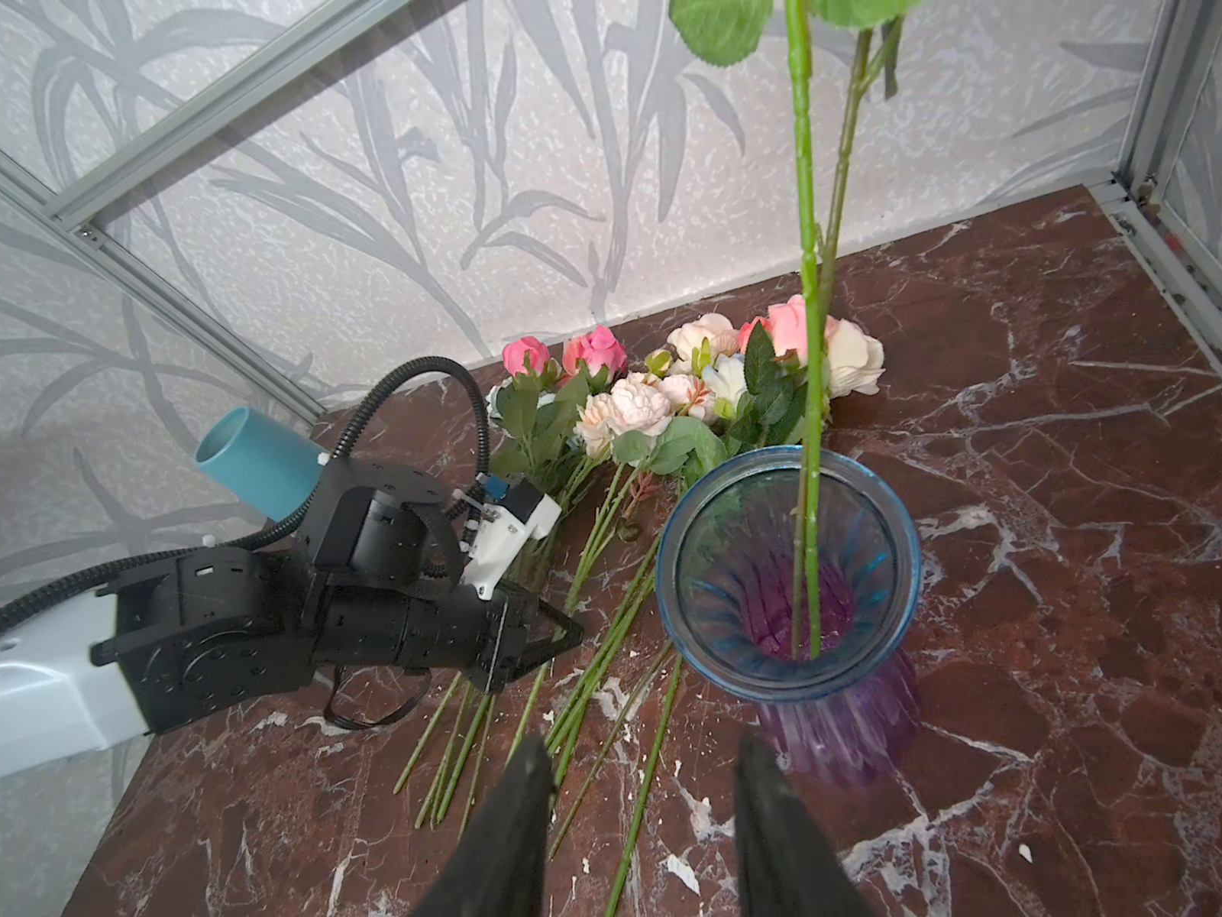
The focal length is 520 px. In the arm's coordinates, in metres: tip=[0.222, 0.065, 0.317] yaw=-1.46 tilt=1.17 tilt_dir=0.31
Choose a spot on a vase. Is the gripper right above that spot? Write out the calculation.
Vase: pixel (710, 603)
Spot straight below the gripper: (838, 847)
Error right in the image ≈ -0.013 m
Error up in the image ≈ 0.074 m
Image right, in the arm's axes = (cos(yaw), sin(yaw)) = (cos(-1.46), sin(-1.46)) = (0.111, -0.994)
Image up, in the arm's axes = (-sin(yaw), cos(yaw)) = (0.994, 0.111)
Move = error right × image right + error up × image up = -0.013 × (0.111, -0.994) + 0.074 × (0.994, 0.111) = (0.072, 0.021) m
New position = tip + move = (0.222, 0.065) + (0.072, 0.021) = (0.294, 0.086) m
Length of the move = √(0.072² + 0.021²) = 0.075 m
Lined up (within 0.02 m)? 0.075 ≥ 0.02, so no
